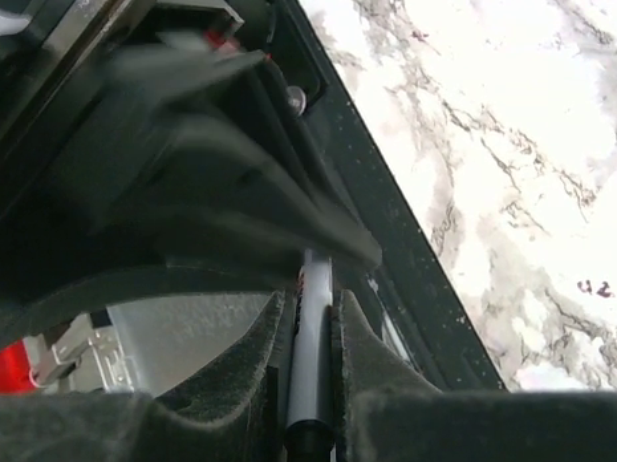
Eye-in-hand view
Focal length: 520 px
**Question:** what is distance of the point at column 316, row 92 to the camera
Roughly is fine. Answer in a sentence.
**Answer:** It's 0.45 m away.

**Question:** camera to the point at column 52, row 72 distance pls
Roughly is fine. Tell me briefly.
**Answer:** Maybe 0.08 m.

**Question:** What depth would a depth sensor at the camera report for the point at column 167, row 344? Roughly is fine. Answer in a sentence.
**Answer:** I'd say 0.65 m.

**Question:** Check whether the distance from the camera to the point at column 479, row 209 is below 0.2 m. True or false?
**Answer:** False

